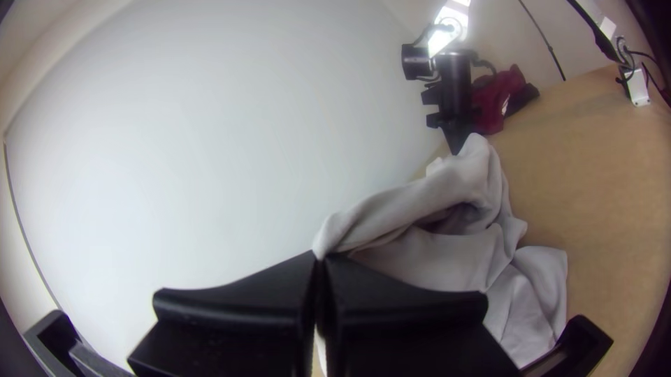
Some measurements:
### How far off is the spot at pixel [291, 246] from the spot at pixel [219, 116]?
A: 68.7 centimetres
B: 25.0 centimetres
C: 15.1 centimetres
D: 41.5 centimetres
D

### what is distance of the spot at pixel [257, 265] to the camera
A: 41.6 centimetres
B: 60.6 centimetres
B

### Please report the distance between the lens and the spot at pixel [219, 116].
A: 60.8 centimetres
B: 129.5 centimetres
A

### Kindly provide the distance between the spot at pixel [165, 12] and the spot at pixel [494, 27].
A: 139.9 centimetres
B: 652.1 centimetres
C: 390.4 centimetres
D: 233.7 centimetres
A

### Can you tell if the spot at pixel [291, 246] is more than 130 centimetres away from the camera?
A: Yes
B: No
B

### Estimate, in the real 3D scene, the distance from the spot at pixel [257, 265] to the spot at pixel [277, 254].
A: 3.2 centimetres
B: 1.7 centimetres
C: 0.9 centimetres
D: 6.1 centimetres
D

